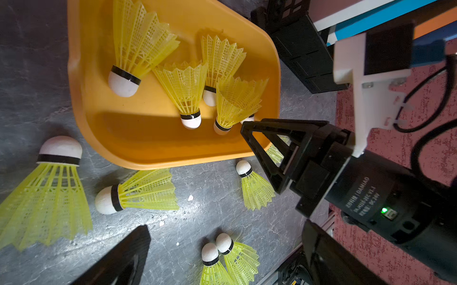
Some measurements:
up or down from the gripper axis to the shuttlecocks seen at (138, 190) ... down
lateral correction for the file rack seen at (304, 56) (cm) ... 16.4 right
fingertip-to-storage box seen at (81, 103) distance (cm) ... 12.6
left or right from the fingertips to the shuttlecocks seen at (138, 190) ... left
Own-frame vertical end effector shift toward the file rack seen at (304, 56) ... up
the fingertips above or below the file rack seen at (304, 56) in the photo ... below
